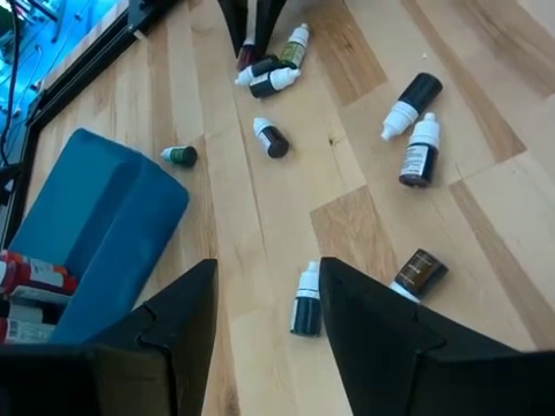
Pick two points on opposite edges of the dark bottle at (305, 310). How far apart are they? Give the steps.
Real size ≈ 4.2 cm
Edge pixels: (305, 269), (305, 335)
Apparent size = 335 - 269 = 66 px
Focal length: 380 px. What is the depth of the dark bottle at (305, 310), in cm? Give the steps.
Depth = focal length × real size / apparent size = 380 × 4.2 / 66 = 24.2 cm
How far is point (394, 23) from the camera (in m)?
0.296
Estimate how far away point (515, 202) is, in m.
0.202
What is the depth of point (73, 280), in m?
0.432
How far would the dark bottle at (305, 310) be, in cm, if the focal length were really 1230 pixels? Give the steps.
Depth = focal length × real size / apparent size = 1230 × 4.2 / 66 = 78.3 cm
